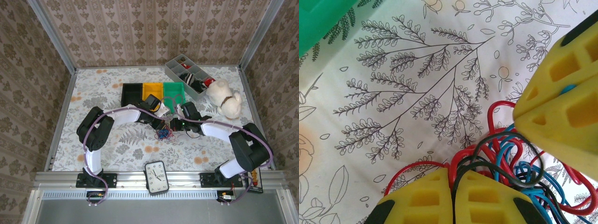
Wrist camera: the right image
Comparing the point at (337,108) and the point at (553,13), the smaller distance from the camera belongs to the point at (337,108).
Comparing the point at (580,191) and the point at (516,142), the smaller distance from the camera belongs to the point at (516,142).
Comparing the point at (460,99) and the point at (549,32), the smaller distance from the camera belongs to the point at (460,99).
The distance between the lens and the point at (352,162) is 99 millimeters.
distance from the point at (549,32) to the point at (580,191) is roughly 135 millimeters
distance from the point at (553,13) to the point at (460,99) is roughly 110 millimeters
